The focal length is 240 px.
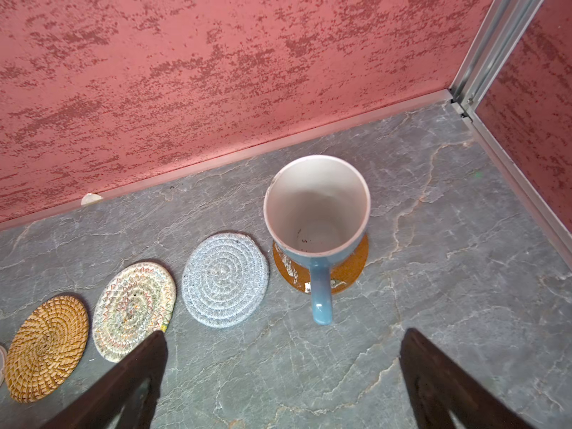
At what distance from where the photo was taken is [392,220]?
0.954ft

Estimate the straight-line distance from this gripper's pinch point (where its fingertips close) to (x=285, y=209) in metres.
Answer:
0.139

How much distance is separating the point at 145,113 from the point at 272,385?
0.330m

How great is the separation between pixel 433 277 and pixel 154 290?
0.320m

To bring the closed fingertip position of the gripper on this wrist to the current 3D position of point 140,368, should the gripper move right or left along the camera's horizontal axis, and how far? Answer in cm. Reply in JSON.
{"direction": "left", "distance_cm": 4.4}

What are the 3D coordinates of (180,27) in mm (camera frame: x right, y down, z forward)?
(-103, -172, 229)

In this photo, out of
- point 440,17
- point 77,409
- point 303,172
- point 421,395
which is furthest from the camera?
point 440,17

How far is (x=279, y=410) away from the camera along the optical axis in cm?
23.5

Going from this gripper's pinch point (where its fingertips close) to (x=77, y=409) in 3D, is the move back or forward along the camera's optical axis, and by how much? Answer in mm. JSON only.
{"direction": "back", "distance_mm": 35}

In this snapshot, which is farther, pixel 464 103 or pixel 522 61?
pixel 464 103

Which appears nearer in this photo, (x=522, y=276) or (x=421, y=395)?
(x=421, y=395)

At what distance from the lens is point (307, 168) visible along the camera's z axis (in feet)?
0.689

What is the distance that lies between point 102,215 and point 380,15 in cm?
45.1

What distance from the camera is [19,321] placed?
0.313 metres

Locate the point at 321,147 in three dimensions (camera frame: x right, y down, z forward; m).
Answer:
(0.050, -0.092, 0.349)

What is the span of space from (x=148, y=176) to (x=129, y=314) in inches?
7.76

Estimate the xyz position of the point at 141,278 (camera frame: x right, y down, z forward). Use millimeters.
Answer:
(-184, 76, 304)

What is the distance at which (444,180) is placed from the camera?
299 mm

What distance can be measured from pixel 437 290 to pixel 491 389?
81 mm

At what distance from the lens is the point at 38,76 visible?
0.773 ft

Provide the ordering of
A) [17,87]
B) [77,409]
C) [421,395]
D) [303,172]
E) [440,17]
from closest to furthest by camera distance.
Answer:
[77,409] → [421,395] → [303,172] → [17,87] → [440,17]

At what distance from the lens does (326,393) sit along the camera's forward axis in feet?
0.772

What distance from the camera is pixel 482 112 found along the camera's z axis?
37.8cm

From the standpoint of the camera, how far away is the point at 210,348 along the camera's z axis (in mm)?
266

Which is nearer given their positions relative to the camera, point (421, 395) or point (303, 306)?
point (421, 395)

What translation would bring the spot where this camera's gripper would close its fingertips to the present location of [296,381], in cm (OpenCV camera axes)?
(1.3, 10.6, 14.7)

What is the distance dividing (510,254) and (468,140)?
0.140 meters
